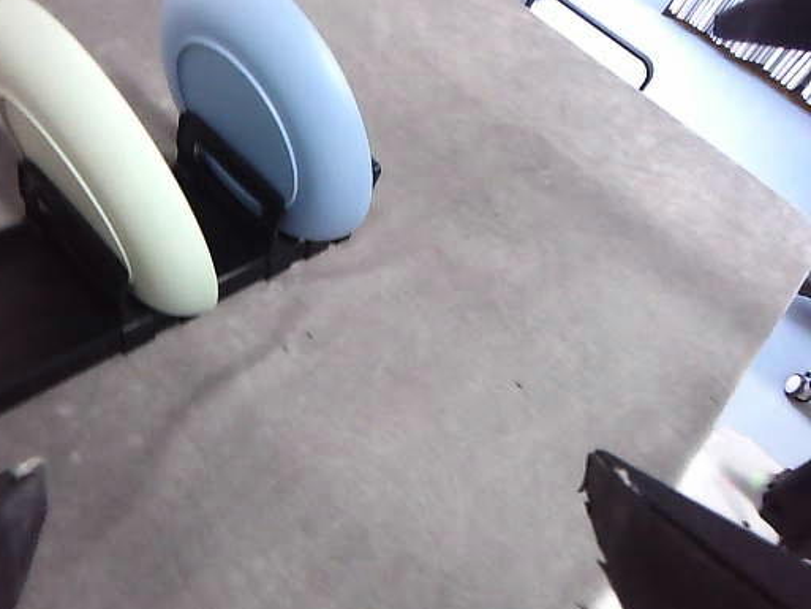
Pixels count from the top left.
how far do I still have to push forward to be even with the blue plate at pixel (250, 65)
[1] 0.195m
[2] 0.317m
2
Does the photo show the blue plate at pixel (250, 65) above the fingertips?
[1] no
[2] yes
2
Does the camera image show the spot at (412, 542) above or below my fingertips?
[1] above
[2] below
2
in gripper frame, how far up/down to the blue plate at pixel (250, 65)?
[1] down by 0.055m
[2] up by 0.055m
2
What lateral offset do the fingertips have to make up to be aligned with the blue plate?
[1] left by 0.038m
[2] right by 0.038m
1
